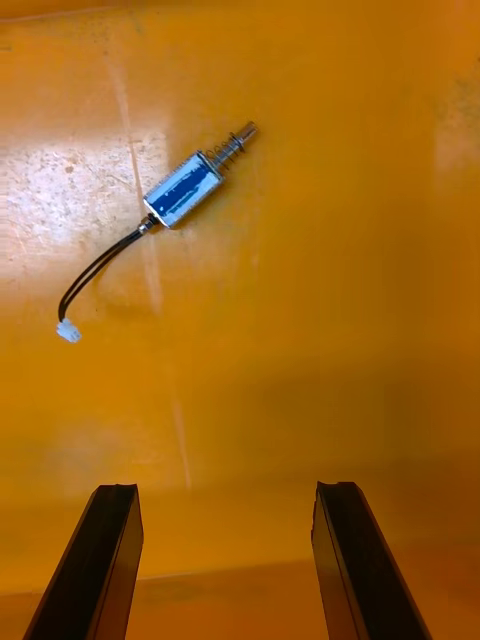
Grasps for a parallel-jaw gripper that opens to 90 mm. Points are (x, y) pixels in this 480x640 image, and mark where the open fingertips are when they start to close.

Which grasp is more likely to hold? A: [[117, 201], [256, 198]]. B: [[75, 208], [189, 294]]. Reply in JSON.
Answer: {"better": "A", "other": "misses"}

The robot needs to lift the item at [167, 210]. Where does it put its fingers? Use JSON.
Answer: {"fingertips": [[170, 140], [232, 211]]}

